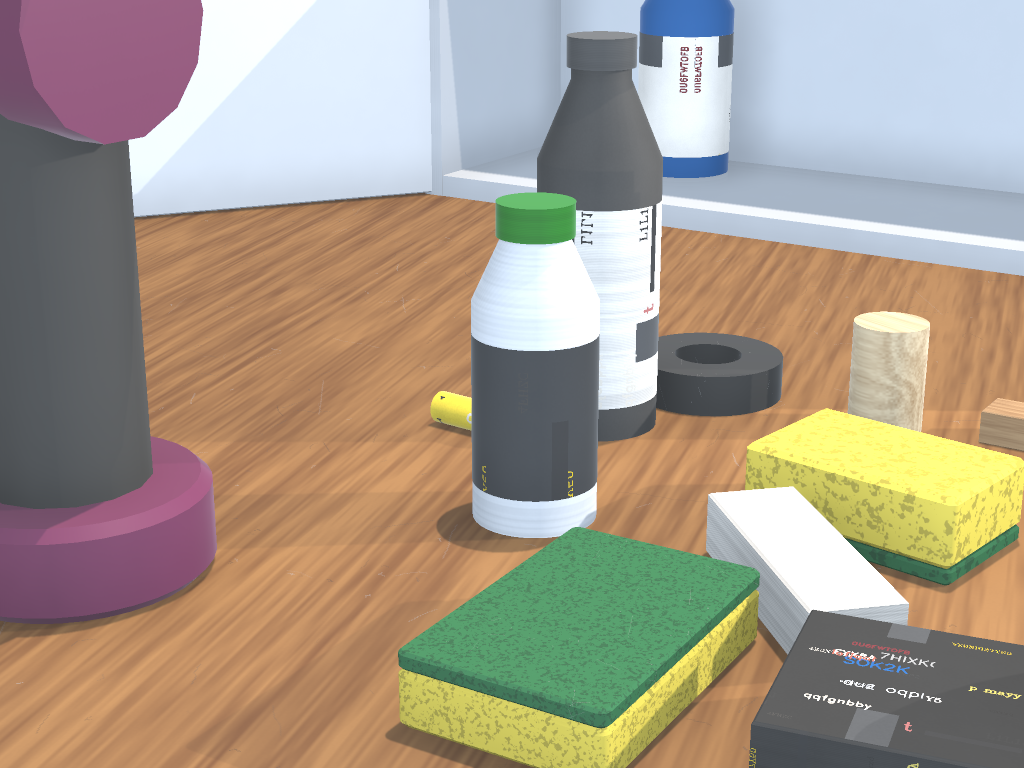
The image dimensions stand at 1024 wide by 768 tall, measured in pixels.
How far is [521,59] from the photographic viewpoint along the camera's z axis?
1.28 metres

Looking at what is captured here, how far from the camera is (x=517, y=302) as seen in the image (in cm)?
60.4

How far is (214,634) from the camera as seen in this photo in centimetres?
55.5

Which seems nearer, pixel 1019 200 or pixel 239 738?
pixel 239 738

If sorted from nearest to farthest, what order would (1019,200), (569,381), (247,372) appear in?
(569,381)
(247,372)
(1019,200)

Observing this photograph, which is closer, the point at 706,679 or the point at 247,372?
the point at 706,679

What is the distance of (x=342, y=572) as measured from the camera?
60.1 cm

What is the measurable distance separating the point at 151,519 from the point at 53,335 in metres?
0.07

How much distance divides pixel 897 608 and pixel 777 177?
0.72 meters

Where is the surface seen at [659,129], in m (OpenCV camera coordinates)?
(0.107, -0.185, 1.202)

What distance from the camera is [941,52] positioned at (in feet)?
3.80

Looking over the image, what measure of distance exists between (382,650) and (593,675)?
3.77 inches

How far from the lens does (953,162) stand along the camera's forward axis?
117.6 centimetres

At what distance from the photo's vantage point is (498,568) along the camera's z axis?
0.60 meters

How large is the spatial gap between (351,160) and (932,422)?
564 millimetres

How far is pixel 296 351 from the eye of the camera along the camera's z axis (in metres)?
0.86

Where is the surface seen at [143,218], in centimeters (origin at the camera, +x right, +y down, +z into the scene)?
(-25.6, -11.5, 115.0)
